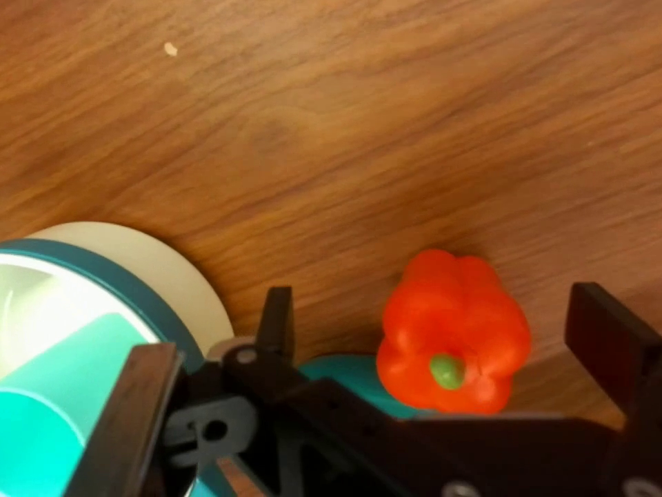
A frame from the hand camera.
Question: What's the depth of the spot at pixel (479, 335) in this frame?
Answer: 0.158 m

Question: how far away is the spot at pixel (190, 298) from the camera in this shot
Answer: 0.197 m

Question: What distance is the spot at pixel (166, 183) from the camera at?
Answer: 0.215 m

Question: what depth is the spot at pixel (12, 348) at
Answer: 0.241 m

